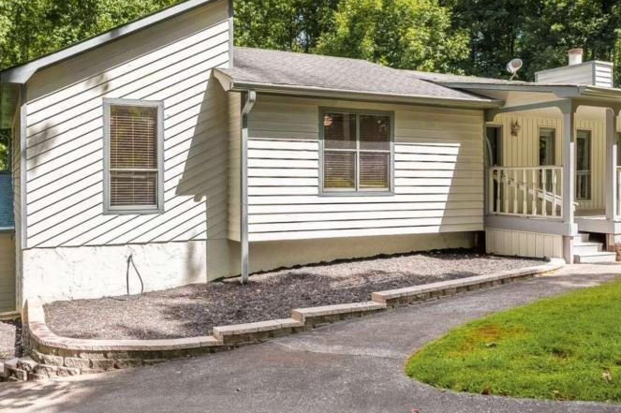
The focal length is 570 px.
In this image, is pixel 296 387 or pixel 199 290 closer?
pixel 296 387

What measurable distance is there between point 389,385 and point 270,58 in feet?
27.3

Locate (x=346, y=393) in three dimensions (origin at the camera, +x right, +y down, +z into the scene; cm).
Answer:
(28, 168, 552)

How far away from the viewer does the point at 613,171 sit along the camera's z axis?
40.7 ft

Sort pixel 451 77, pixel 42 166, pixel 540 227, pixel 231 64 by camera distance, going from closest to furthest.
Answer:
pixel 42 166
pixel 231 64
pixel 540 227
pixel 451 77

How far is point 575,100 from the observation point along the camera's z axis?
455 inches

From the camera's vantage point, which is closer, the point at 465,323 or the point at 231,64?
the point at 465,323

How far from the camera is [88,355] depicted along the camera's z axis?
6417mm

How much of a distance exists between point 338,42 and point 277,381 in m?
21.1

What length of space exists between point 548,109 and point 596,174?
4.18m

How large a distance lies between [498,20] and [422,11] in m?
3.87

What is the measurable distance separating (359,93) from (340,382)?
20.3 ft

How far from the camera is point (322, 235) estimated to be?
11041 millimetres

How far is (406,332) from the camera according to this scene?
7483 mm

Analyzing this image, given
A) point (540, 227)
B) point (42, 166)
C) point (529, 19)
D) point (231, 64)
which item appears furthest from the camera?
point (529, 19)

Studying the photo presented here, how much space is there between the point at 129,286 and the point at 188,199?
70.6 inches

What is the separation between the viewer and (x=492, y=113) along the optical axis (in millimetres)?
13385

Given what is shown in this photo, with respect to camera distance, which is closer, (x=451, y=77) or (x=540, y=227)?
(x=540, y=227)

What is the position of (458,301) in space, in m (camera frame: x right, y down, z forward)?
(2.09, 1.35, 9.09)

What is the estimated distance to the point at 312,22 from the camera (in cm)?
2874

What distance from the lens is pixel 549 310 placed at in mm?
7952

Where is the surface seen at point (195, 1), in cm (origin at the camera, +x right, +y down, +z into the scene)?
(-202, -361, 964)

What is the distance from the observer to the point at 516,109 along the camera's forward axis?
12628mm
